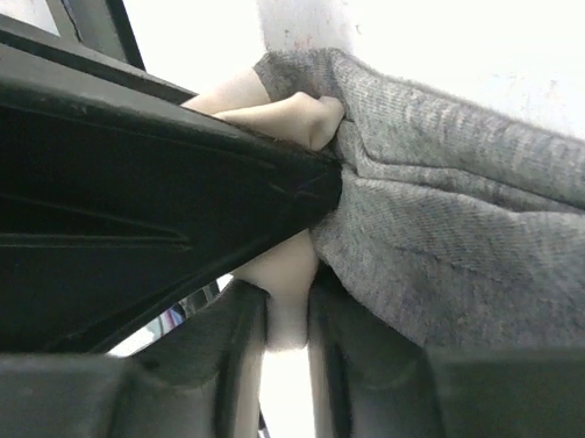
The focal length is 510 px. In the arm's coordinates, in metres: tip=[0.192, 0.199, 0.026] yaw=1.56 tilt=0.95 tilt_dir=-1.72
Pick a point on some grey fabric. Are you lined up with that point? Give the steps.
Grey fabric: at (513, 238)
Going straight down, the gripper lands at: (316, 255)
Error right in the picture: about 0.056 m
Error up in the picture: about 0.064 m
Picture right, in the arm's axes = (cos(yaw), sin(yaw)) = (cos(1.56), sin(1.56)) = (0.011, 1.000)
Picture up, in the arm's axes = (-sin(yaw), cos(yaw)) = (-1.000, 0.011)
Move = error right * picture right + error up * picture up = 0.056 * (0.011, 1.000) + 0.064 * (-1.000, 0.011) = (-0.063, 0.057) m
New position = tip + move = (0.192, 0.199) + (-0.063, 0.057) = (0.129, 0.256) m
Length of the move = sqrt((-0.063)^2 + 0.057^2) = 0.085 m
Lined up (within 0.02 m)? 0.085 >= 0.02, so no
